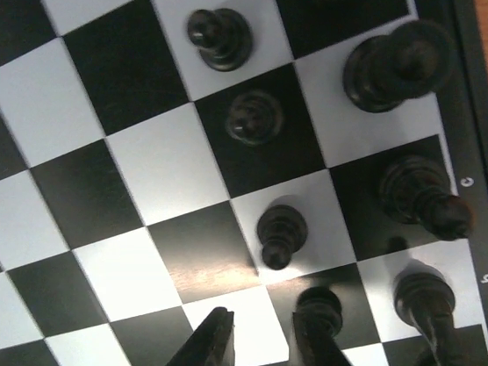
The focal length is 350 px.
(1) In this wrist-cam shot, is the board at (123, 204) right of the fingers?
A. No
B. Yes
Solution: A. No
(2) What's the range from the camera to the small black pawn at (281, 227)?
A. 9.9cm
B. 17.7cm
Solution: A. 9.9cm
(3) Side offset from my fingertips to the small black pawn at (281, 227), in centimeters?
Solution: Right: 0.4cm.
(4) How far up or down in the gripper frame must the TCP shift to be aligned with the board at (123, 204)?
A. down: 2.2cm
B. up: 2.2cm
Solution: B. up: 2.2cm
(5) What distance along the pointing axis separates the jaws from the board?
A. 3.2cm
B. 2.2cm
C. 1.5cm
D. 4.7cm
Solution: A. 3.2cm
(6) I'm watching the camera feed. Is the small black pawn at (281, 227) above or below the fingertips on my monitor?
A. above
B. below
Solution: A. above
